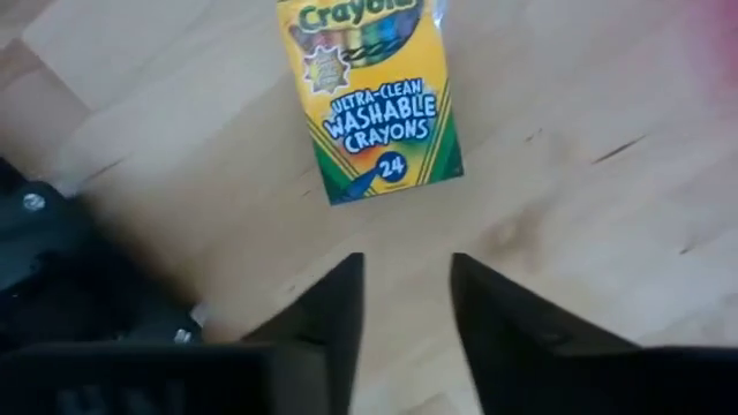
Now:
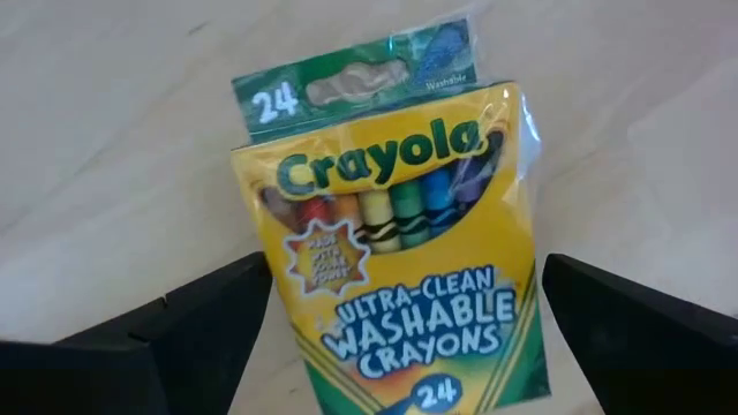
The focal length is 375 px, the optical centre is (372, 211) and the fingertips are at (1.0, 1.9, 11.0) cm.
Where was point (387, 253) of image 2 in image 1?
[359, 67]
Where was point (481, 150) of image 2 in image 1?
[411, 4]
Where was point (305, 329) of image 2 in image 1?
[313, 116]
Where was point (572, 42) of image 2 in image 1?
out of view
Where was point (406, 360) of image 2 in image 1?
[372, 140]
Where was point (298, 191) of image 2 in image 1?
[310, 28]
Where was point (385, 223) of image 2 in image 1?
[358, 48]
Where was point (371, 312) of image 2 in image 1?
[351, 106]
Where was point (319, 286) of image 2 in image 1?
[322, 88]
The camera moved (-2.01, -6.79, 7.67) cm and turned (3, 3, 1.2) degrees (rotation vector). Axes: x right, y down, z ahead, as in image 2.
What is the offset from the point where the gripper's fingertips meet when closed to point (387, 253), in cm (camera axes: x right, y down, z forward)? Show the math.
Match in image 1: (359, 67)
Lens distortion: small
Without the rotation = (359, 67) rotated by (-3, -3, -1.2) degrees = (337, 89)
Disparity in y = 89 − 253 = -164 px
Pixels from centre = 89 − 211 = -122 px
Depth = (focal length × move down − pixels from centre × move ahead) / disparity = (375 × (-6.79) − (-122) × 7.67) / (-164) = (-2546.25 − (-935.74)) / (-164) = -1610.51 / (-164) = 9.8 cm
Right of the camera = (x − centre x) × depth / focal length = (387 − 372) × 9.8 / 375 = 0.4 cm
Down from the camera = (y − centre y) × depth / focal length = (253 − 211) × 9.8 / 375 = 1.1 cm
From the fingertips = (right, down, depth) − fingertips = (0.4, 1.1, 9.8) − (1.0, 1.9, 11.0) = (-0.6, -0.8, -1.2) cm
If I closed now, would that point be between the fingertips? maybe
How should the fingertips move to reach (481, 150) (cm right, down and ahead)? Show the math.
Match in image 1: (411, 4)
Lens distortion: small
Without the rotation = (411, 4) rotated by (-3, -3, -1.2) degrees = (386, 29)
Disparity in y = 29 − 150 = -121 px
Pixels from centre = 29 − 211 = -182 px
Depth = (focal length × move down − pixels from centre × move ahead) / disparity = (375 × (-6.79) − (-182) × 7.67) / (-121) = (-2546.25 − (-1395.94)) / (-121) = -1150.31 / (-121) = 9.5 cm
Right of the camera = (x − centre x) × depth / focal length = (481 − 372) × 9.5 / 375 = 2.8 cm
Down from the camera = (y − centre y) × depth / focal length = (150 − 211) × 9.5 / 375 = -1.5 cm
From the fingertips = (right, down, depth) − fingertips = (2.8, -1.5, 9.5) − (1.0, 1.9, 11.0) = (1.8, -3.4, -1.5) cm
If I closed now, would that point be between the fingertips? no
